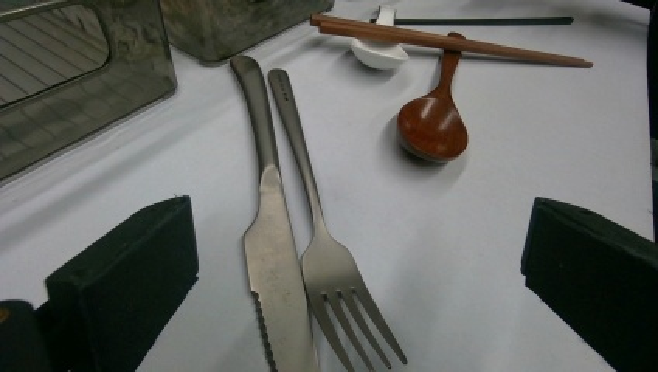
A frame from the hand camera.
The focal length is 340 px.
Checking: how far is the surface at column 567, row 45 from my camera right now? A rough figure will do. 33 cm.
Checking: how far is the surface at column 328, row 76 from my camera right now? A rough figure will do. 23 cm.
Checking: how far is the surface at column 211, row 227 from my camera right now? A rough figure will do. 15 cm.
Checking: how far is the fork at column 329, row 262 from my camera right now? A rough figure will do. 14 cm.
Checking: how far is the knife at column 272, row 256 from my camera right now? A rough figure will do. 14 cm.
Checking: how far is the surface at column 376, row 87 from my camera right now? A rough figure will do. 23 cm.
